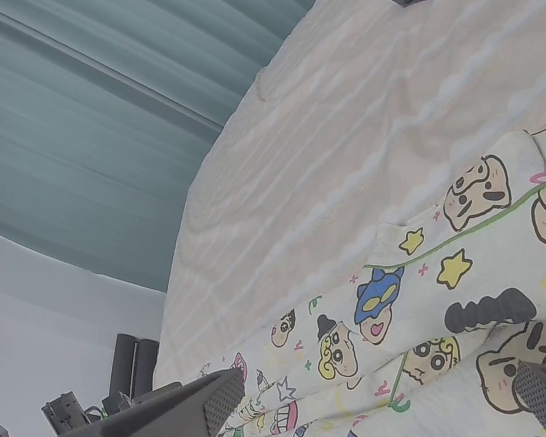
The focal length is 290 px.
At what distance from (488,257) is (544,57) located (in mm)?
174

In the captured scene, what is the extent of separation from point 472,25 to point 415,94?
0.10m

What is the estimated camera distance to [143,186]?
6.243 ft

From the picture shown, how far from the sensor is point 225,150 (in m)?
1.08

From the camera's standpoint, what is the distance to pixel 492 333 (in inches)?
4.64

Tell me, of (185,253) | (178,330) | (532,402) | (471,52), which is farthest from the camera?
(185,253)

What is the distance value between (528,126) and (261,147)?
1.868ft

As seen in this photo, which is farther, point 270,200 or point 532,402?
point 270,200

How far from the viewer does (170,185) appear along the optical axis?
191.1 cm

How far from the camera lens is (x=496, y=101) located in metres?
0.17

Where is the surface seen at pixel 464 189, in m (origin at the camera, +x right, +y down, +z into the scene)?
(0.114, -0.019, 0.148)

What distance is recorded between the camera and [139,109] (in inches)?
61.77

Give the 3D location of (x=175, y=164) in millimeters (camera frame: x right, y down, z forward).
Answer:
(-605, -322, 1808)

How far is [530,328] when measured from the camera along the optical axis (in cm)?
8.7

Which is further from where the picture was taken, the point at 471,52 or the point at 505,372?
the point at 471,52

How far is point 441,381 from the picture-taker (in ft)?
0.37

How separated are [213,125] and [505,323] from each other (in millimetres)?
1710

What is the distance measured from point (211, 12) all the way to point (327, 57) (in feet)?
3.53

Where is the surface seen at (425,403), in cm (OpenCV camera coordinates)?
(7.0, 9.4, 11.3)

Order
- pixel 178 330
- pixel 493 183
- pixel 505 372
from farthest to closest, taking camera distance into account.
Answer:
pixel 178 330
pixel 493 183
pixel 505 372

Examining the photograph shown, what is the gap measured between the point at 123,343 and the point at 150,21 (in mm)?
2124

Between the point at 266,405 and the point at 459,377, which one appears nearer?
the point at 459,377

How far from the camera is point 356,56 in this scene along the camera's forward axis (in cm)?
41.6
